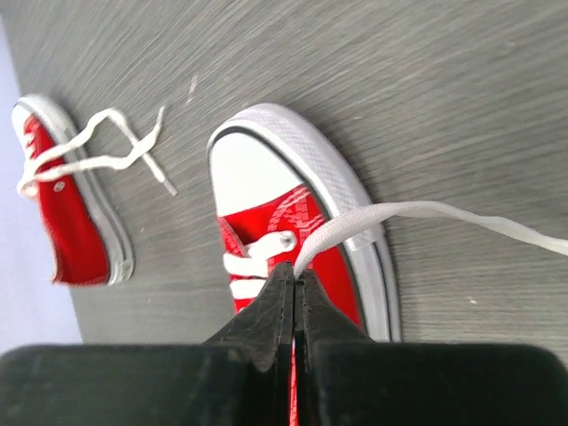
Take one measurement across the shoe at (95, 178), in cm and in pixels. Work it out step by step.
Real span ≈ 16.3 cm
Edge pixels: (90, 119), (104, 283)
Span in the image = √((104 - 90)² + (283 - 119)²) = 165 px
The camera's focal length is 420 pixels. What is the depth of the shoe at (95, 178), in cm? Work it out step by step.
Distance = focal length × real span / span in the image = 420 × 16.3 / 165 = 41.5 cm
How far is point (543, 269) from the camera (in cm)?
16.0
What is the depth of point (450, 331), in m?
0.19
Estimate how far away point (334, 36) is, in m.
0.21
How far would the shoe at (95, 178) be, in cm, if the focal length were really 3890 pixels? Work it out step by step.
Distance = focal length × real span / span in the image = 3890 × 16.3 / 165 = 384.3 cm
